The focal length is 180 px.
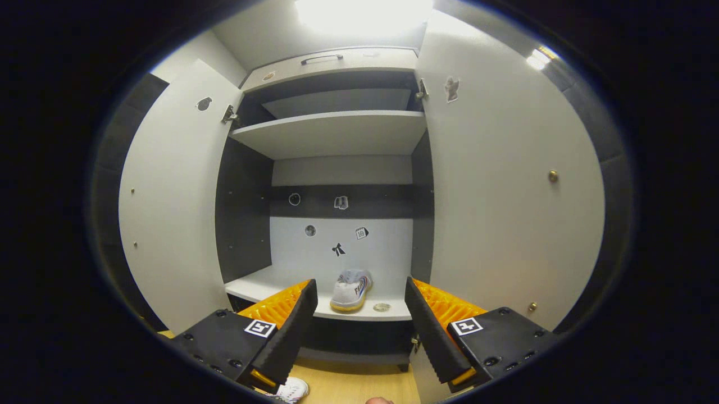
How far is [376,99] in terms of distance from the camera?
0.426 meters

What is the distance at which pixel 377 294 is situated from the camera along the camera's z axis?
40.6 centimetres

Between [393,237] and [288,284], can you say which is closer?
[288,284]

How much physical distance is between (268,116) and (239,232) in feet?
1.370

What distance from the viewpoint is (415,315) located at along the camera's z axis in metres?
0.104

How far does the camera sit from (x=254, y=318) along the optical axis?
0.071 metres

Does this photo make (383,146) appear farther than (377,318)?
Yes

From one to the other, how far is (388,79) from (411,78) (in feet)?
0.183

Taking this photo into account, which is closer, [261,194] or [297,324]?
[297,324]

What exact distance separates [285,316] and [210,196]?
0.372 m

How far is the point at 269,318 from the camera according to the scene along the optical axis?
2.98 inches

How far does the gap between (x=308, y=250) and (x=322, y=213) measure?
5.92 inches

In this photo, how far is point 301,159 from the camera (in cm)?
59.9

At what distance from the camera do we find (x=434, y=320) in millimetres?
76

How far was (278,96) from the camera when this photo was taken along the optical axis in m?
0.386

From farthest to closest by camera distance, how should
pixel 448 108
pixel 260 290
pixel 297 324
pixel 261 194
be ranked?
pixel 261 194, pixel 260 290, pixel 448 108, pixel 297 324

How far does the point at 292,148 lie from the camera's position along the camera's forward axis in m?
0.496

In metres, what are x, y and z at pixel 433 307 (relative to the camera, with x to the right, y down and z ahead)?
(0.047, 0.075, 0.093)

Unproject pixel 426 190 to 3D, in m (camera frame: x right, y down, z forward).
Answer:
(0.151, -0.040, 0.396)

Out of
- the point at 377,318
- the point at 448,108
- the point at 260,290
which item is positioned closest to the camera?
the point at 448,108

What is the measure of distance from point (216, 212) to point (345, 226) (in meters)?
0.383

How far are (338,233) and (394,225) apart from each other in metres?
0.180

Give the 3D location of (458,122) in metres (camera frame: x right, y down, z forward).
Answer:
(0.131, -0.127, 0.190)
